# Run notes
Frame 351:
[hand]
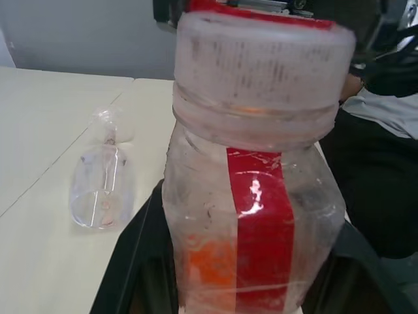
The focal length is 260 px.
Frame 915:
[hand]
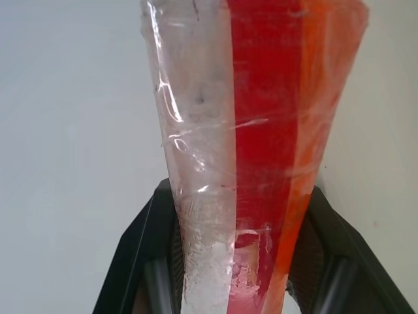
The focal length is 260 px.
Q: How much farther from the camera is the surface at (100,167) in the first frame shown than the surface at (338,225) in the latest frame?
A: 291 mm
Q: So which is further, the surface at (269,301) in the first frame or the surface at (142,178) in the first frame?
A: the surface at (142,178) in the first frame
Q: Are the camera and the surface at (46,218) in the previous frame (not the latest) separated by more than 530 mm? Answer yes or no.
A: no
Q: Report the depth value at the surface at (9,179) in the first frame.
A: 340 mm
